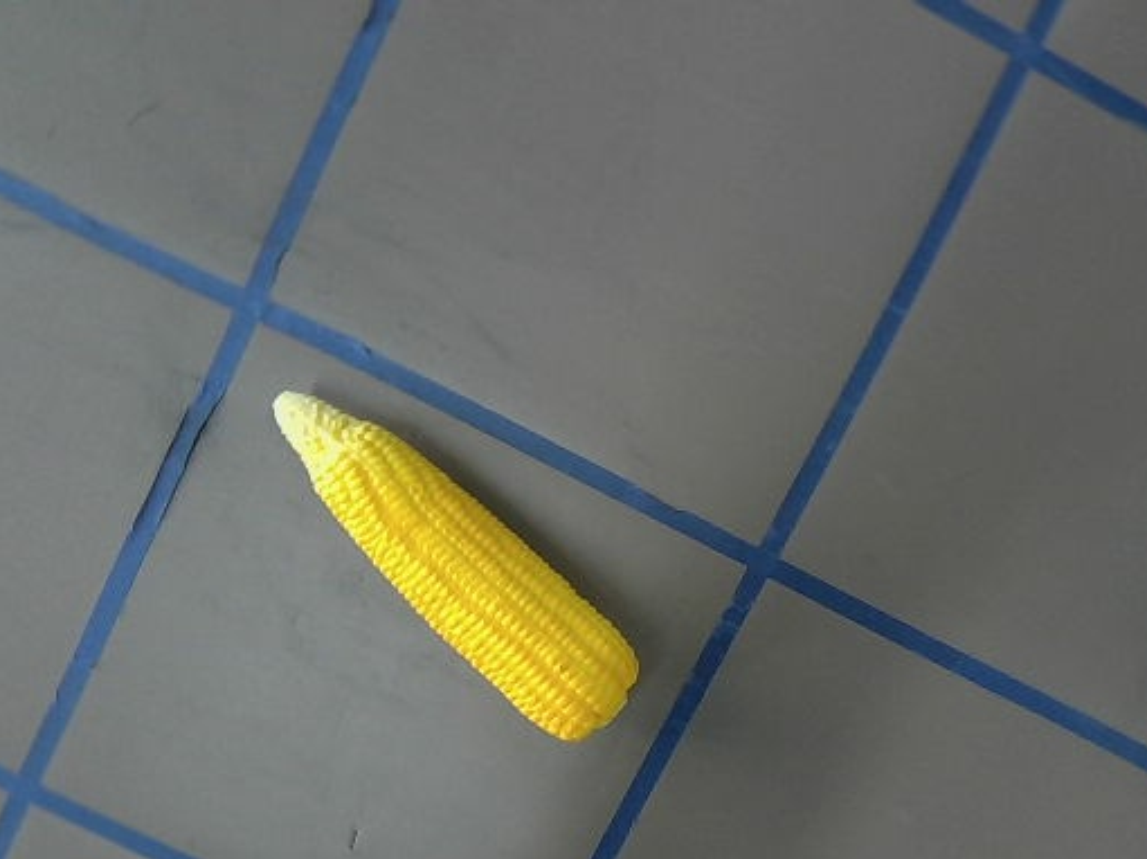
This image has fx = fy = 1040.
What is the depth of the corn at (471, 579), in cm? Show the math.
Actual span ≈ 18.4 cm
Edge pixels: (277, 396), (615, 714)
Span in the image = sqrt((615 - 277)^2 + (714 - 396)^2) = 464 px
Distance = focal length * actual span / span in the image = 1040 * 18.4 / 464 = 41.2 cm
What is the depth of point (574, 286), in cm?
43.4
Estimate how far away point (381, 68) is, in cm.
42.1
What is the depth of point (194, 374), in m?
0.435
